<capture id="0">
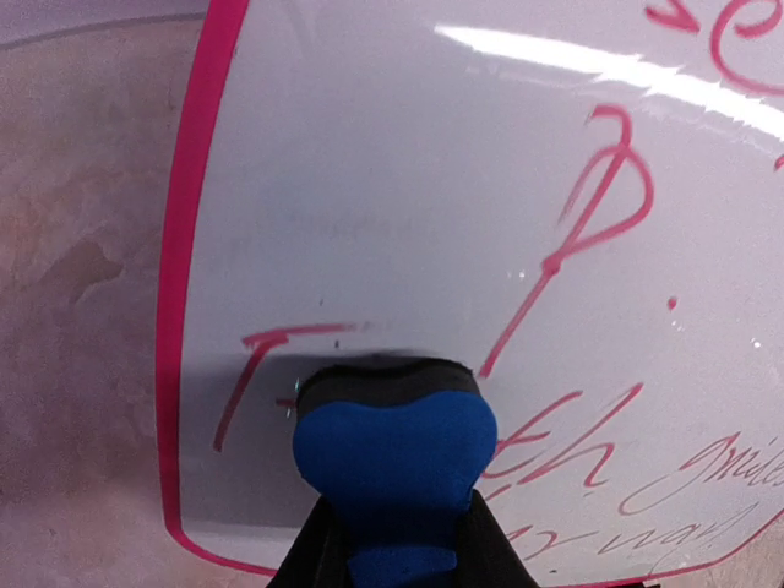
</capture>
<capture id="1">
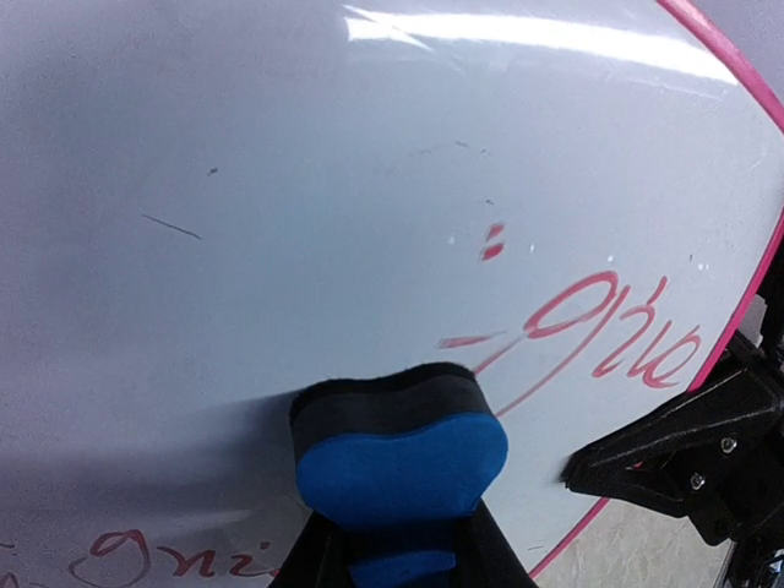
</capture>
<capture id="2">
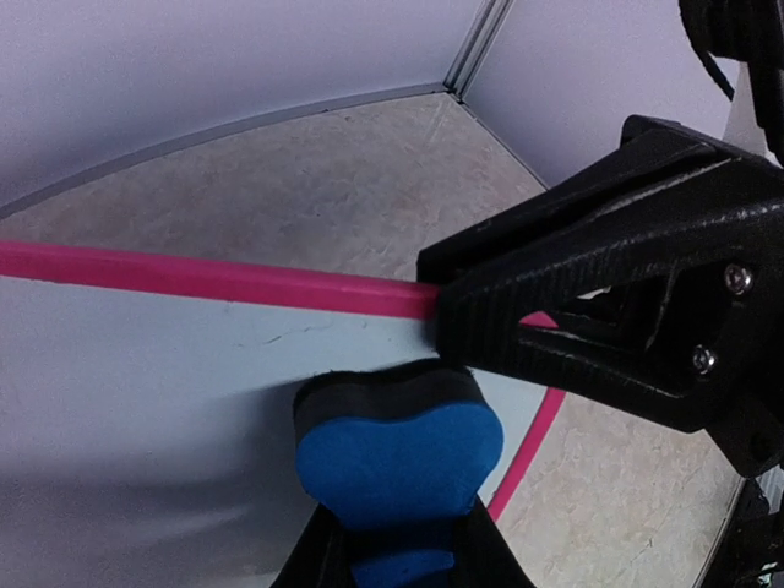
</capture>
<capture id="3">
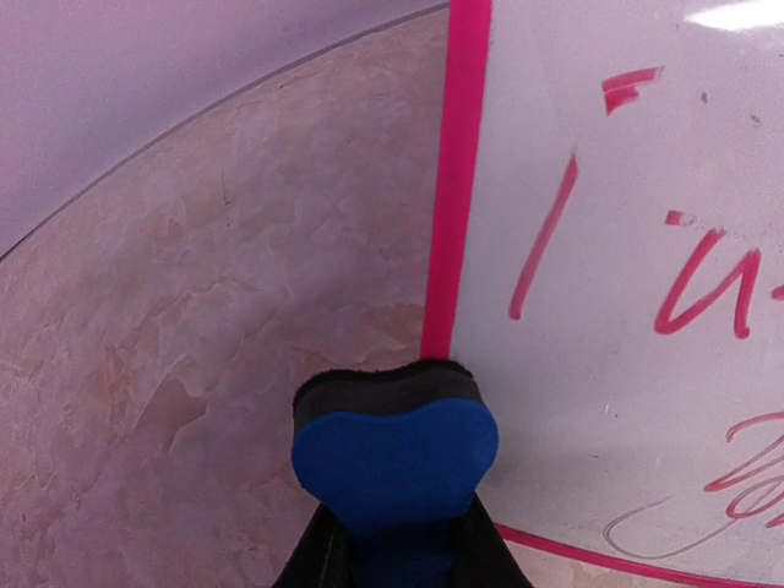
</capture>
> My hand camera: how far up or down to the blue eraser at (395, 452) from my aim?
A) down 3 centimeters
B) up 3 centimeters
B
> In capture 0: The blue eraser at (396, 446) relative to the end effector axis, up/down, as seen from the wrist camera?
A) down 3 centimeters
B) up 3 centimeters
B
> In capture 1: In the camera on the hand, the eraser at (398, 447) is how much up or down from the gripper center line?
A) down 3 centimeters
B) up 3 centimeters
B
